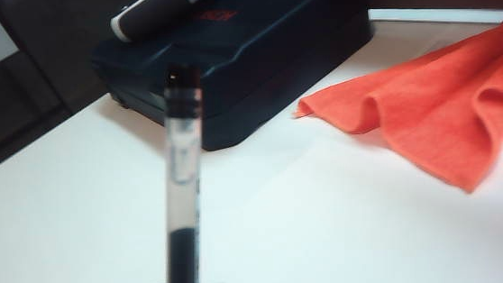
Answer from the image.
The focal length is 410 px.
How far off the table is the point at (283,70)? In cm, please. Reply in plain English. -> Relative to the table, the height of the point at (283,70) is 4.4 centimeters.
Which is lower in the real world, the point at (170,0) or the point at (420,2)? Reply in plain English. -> The one that's lower is the point at (420,2).
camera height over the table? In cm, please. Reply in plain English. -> The lens's height over the table is 23.5 centimeters.
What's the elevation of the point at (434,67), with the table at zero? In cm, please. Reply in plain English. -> Relative to the table, the height of the point at (434,67) is 3.7 centimeters.
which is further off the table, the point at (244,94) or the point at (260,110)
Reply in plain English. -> Of the point at (244,94) and the point at (260,110), the point at (244,94) is higher.
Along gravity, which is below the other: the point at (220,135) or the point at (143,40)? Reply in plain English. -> Of the point at (220,135) and the point at (143,40), the point at (220,135) is lower.
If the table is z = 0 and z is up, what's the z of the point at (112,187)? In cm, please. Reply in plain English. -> Relative to the table, the height of the point at (112,187) is 0.0 centimeters.
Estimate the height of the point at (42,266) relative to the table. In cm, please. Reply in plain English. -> The point at (42,266) is 0.0 centimeters above the table.
